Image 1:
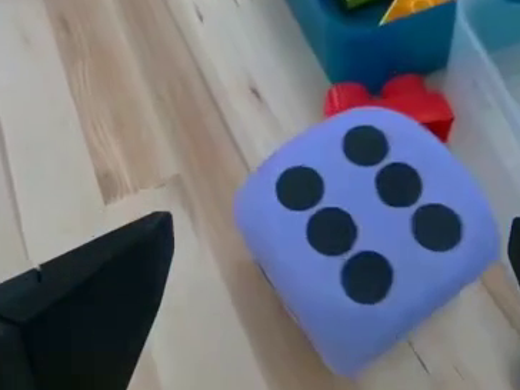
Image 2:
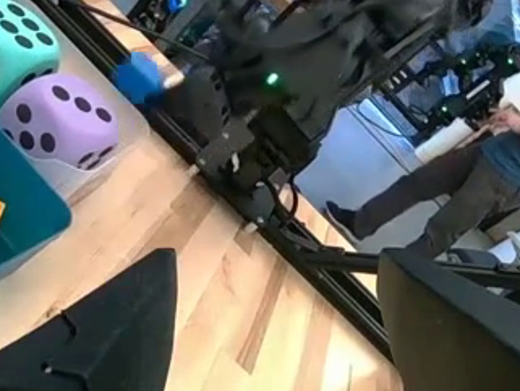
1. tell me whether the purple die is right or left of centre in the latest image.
left
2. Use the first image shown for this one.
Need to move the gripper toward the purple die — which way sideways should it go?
right
